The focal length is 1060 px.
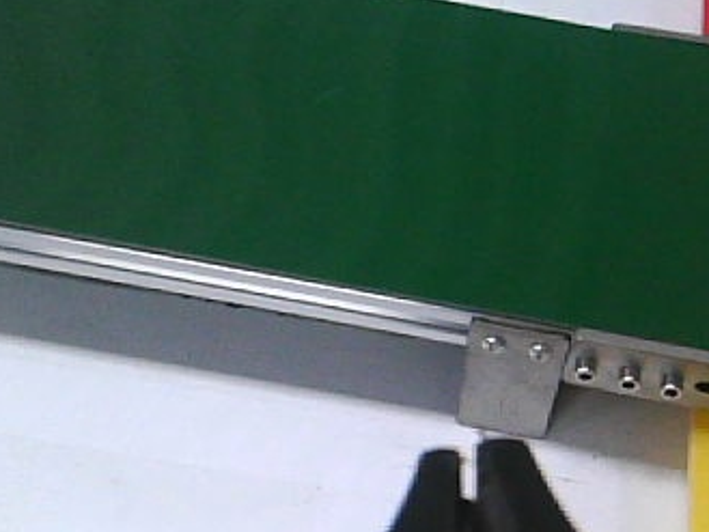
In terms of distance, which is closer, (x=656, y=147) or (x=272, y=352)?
(x=656, y=147)

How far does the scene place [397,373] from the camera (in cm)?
41.1

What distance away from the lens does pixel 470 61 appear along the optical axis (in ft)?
1.348

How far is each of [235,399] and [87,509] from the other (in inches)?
2.47

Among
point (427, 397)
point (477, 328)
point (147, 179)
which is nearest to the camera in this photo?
point (477, 328)

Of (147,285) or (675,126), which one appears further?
(675,126)

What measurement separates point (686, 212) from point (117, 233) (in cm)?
19.6

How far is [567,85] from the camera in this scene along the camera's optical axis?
0.404 meters

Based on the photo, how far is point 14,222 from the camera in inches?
14.35

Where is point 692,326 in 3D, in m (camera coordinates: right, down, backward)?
(0.111, 0.020, -0.339)

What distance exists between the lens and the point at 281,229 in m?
0.363

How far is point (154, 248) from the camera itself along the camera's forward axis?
14.10 inches

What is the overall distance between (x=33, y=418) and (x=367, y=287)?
13.9 cm

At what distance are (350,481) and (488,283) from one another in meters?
0.092

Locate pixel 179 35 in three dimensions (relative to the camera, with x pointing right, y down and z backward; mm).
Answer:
(-67, -89, -418)

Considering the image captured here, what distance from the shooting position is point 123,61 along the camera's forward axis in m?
0.410

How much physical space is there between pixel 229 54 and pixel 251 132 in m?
0.042

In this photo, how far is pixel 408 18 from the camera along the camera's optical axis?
425 millimetres

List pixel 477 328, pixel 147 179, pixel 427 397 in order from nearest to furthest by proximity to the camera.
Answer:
pixel 477 328, pixel 147 179, pixel 427 397

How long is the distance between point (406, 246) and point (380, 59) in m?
0.091

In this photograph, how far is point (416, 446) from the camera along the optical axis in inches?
15.49

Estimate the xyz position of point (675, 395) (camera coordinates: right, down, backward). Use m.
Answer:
(0.105, 0.043, -0.341)
